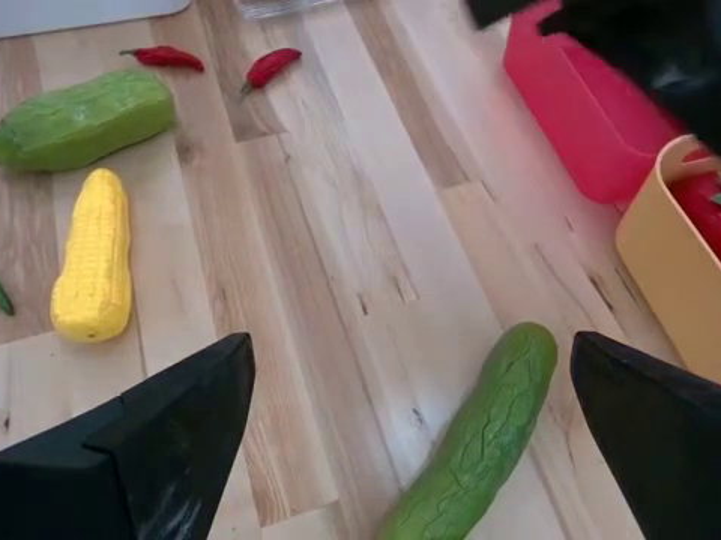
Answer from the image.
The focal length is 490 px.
If you kept only the pixel columns with index above width / 2, would the green cucumber still be visible?
Answer:
yes
If the gripper slid straight sideways into the green cucumber, which side of the green cucumber, as the camera sees it, would not take the hit, right or left?
Answer:
right
